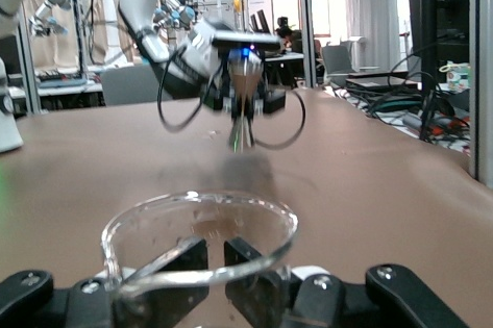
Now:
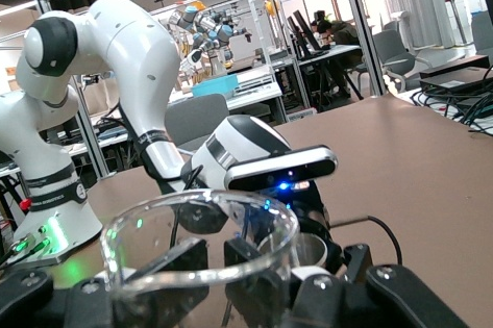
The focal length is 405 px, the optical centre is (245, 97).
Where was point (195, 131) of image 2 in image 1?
[135, 97]
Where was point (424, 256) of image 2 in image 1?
[292, 181]
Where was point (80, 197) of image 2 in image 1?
[7, 108]
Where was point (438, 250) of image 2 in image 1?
[304, 179]
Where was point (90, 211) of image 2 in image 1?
[13, 127]
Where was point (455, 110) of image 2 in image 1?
[365, 104]
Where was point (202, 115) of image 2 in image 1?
[146, 82]
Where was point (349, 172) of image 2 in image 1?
[259, 131]
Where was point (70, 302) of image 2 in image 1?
on the gripper
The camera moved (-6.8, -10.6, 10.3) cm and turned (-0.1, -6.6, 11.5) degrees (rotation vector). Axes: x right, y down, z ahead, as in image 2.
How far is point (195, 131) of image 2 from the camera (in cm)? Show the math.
Match in image 1: (135, 97)
Lens distortion: small
With the camera's turn undone = (135, 97) rotated by (0.1, 6.6, -11.5) degrees = (186, 113)
Parallax in y = 113 − 131 = -18 px
Pixels from centre = 113 − 97 = 16 px
Depth = (focal length × move down − pixels from centre × move ahead) ÷ parallax = (405 × (-10.6) − 16 × 10.3) ÷ (-18) = (-4293 − 164.8) ÷ (-18) = -4457.8 ÷ (-18) = 247.7 cm
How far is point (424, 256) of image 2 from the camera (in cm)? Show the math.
Match in image 1: (292, 181)
Lens distortion: small
With the camera's turn undone = (292, 181) rotated by (0.1, 6.6, -11.5) degrees = (356, 166)
Parallax in y = 166 − 256 = -90 px
Pixels from centre = 166 − 97 = 69 px
Depth = (focal length × move down − pixels from centre × move ahead) ÷ parallax = (405 × (-10.6) − 69 × 10.3) ÷ (-90) = (-4293 − 710.7) ÷ (-90) = -5003.7 ÷ (-90) = 55.6 cm
